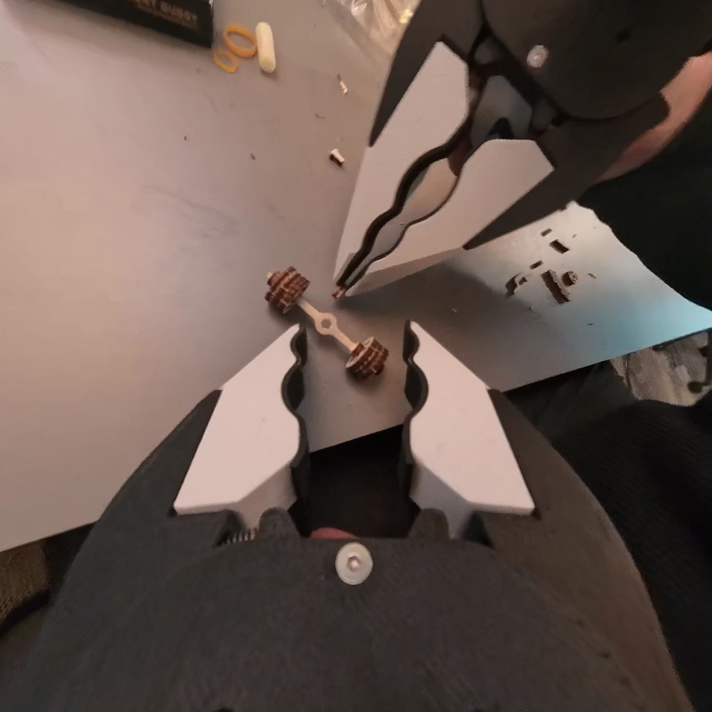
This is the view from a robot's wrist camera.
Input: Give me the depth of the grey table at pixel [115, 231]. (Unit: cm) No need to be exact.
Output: ~14 cm.
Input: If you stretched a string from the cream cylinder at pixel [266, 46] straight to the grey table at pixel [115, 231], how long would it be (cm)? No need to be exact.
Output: ~15 cm.
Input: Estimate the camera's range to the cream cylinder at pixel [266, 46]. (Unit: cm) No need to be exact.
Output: ~18 cm.
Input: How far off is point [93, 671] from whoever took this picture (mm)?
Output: ~39 mm.
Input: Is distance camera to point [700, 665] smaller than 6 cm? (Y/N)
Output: N.
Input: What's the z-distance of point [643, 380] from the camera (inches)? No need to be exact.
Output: ~63 in.
